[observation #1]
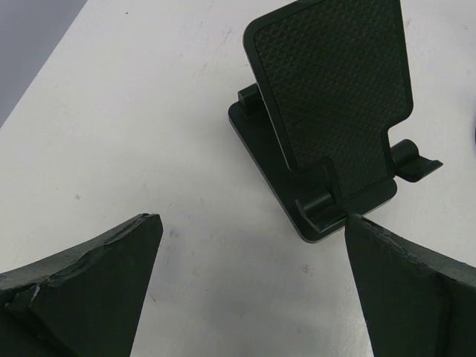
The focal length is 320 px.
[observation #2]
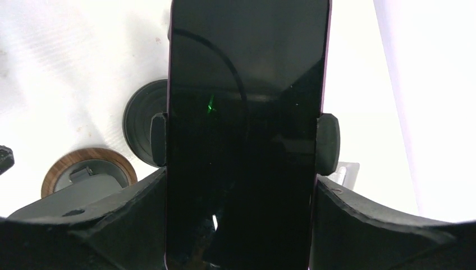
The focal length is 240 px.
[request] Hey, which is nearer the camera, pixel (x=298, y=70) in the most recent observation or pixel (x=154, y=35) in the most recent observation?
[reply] Pixel (x=298, y=70) in the most recent observation
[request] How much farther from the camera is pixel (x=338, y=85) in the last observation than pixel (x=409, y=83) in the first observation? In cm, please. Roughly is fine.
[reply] 30 centimetres
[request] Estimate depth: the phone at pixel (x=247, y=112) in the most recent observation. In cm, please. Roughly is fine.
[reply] Around 11 centimetres
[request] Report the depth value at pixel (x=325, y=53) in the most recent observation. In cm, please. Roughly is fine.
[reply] Around 10 centimetres
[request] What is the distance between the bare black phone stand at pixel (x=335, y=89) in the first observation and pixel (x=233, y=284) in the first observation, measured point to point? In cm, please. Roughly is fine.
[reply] Around 13 centimetres
